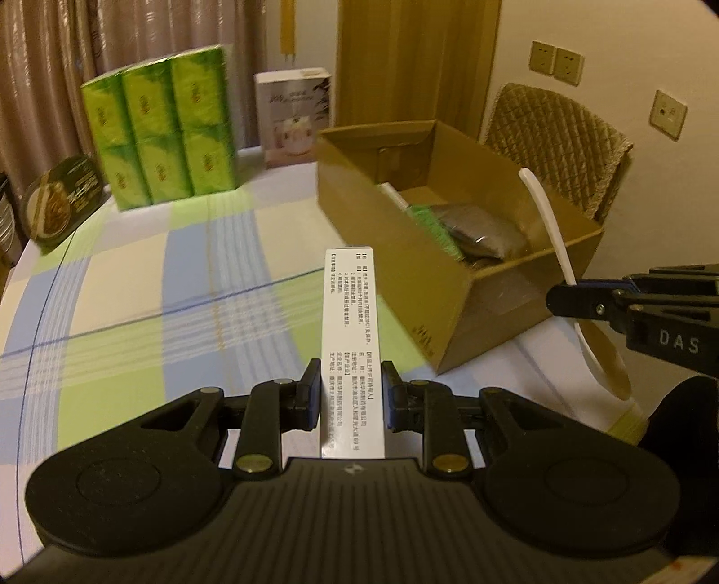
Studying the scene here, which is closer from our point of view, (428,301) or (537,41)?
(428,301)

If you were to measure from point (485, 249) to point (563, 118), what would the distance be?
0.554 metres

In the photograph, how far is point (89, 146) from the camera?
1004 mm

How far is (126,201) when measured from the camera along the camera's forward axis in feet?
1.617

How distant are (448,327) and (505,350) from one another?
0.380ft

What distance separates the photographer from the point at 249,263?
41.9cm

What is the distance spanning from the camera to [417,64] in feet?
2.339

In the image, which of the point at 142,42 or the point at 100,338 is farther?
the point at 142,42

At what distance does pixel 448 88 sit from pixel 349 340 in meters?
0.903

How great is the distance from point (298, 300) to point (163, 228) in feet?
0.921

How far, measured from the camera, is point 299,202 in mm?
527

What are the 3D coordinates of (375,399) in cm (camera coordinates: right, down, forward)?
(0.8, 4.7, 13.2)

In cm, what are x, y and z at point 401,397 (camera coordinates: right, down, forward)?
(1.5, 3.6, 10.2)

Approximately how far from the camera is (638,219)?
56.3 centimetres

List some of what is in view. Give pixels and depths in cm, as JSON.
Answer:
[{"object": "desk", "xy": [134, 287], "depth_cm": 37.8}, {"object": "long white printed carton", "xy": [353, 332], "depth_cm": 15.1}]

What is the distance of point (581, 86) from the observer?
22.44 inches

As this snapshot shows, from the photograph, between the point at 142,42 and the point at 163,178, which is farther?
the point at 142,42

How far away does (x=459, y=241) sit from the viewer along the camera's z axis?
0.405m
